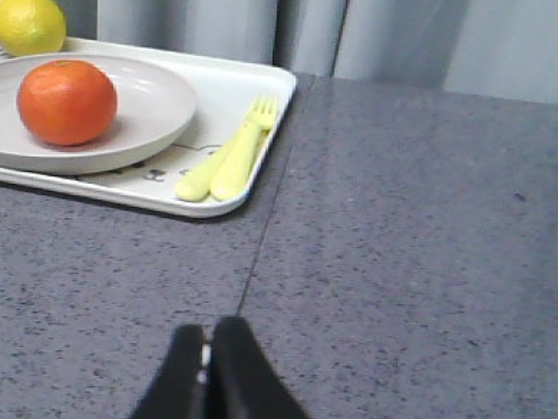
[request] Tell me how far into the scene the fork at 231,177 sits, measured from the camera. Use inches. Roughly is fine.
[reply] 19
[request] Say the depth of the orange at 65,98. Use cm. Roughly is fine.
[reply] 50
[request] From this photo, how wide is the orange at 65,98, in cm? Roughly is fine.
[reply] 7
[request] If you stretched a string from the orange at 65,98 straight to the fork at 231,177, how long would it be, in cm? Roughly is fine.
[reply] 13
